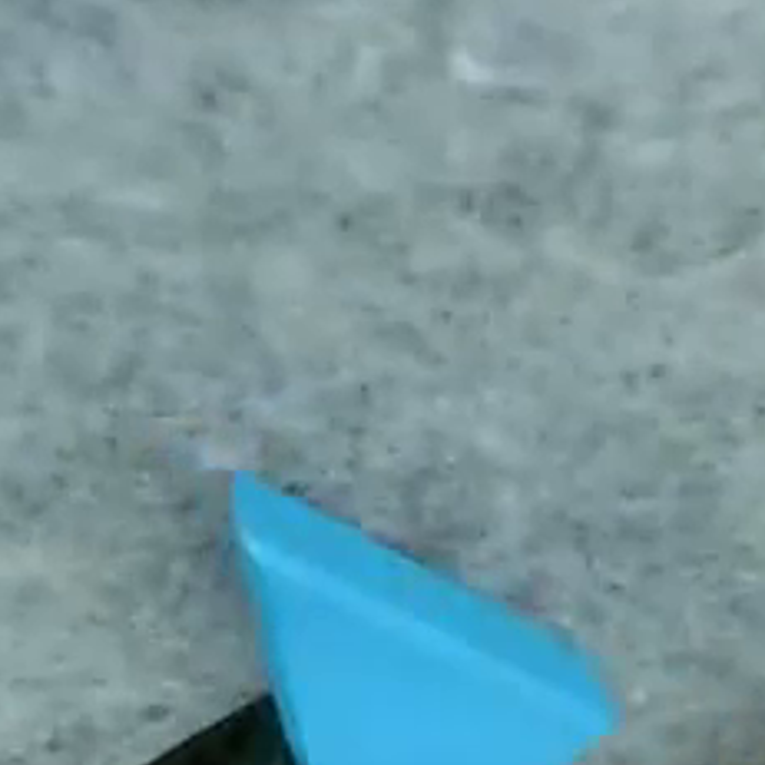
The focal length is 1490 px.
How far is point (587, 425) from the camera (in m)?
0.106
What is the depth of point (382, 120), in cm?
9.3
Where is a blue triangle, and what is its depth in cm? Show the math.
Location: (412, 703)
Edges: (272, 698), (540, 622)
Apparent size = sqrt((540 - 272)^2 + (698 - 622)^2) = 279 px
Physical size ≈ 2.1 cm
Depth = focal length * physical size / apparent size = 1490 * 2.1 / 279 = 11.2 cm
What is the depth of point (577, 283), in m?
0.099
